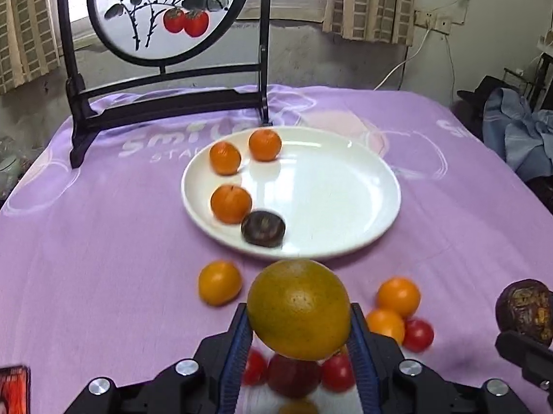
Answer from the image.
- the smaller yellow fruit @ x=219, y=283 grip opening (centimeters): 4
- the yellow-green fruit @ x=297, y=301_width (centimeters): 4
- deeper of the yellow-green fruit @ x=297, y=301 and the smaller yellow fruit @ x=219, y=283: smaller yellow fruit
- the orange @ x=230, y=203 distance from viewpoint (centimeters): 30
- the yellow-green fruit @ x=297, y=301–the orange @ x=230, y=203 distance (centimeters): 22
